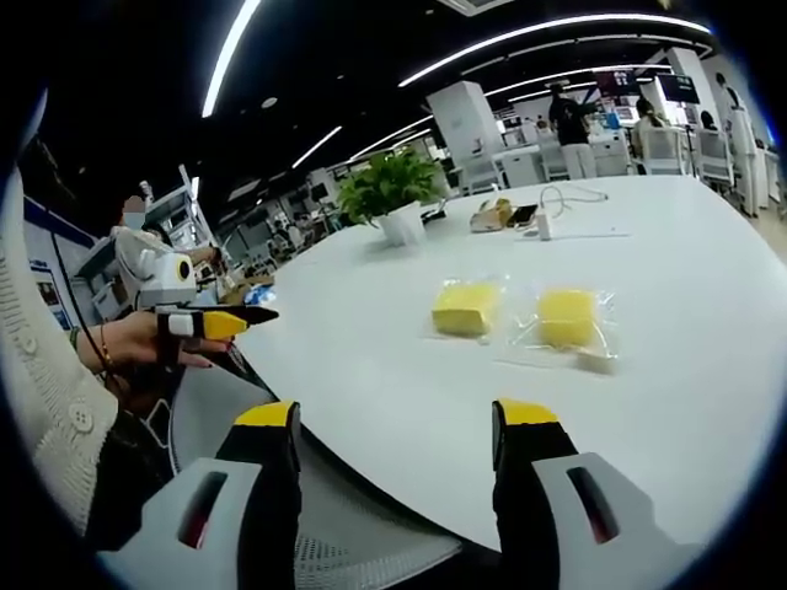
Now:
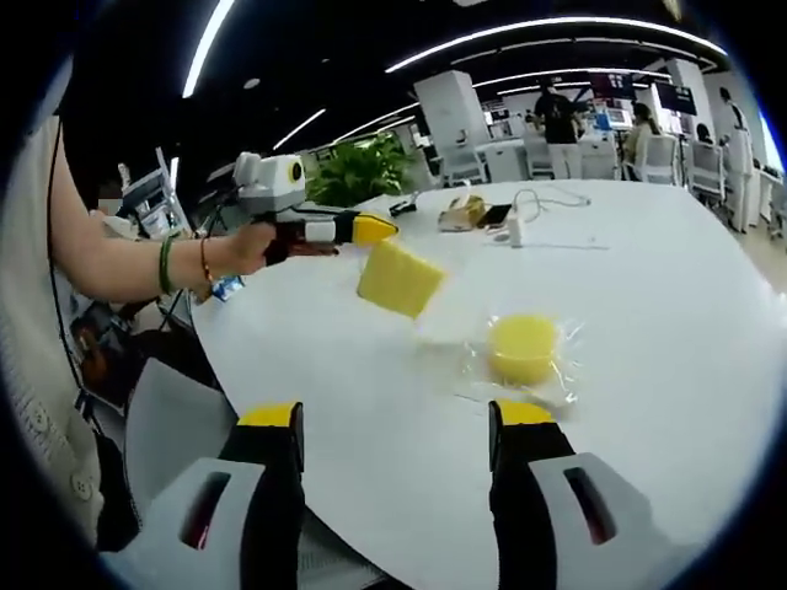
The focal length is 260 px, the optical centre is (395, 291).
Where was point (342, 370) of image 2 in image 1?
[397, 355]
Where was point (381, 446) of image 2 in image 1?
[447, 416]
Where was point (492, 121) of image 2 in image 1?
[505, 129]
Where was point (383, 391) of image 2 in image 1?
[441, 368]
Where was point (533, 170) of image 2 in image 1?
[549, 175]
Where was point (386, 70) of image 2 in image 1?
[399, 84]
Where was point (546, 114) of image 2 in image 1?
[558, 119]
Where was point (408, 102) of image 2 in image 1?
[422, 115]
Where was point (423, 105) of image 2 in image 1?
[437, 117]
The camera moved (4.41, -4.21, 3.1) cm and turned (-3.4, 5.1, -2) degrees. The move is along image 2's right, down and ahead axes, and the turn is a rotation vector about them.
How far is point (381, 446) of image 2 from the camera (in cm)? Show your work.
In image 1: (447, 416)
Lens distortion: too large to triangulate
Estimated depth ≈ 24.2 cm
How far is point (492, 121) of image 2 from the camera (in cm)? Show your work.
In image 1: (505, 129)
Lens distortion: too large to triangulate
Estimated depth ≈ 451.5 cm
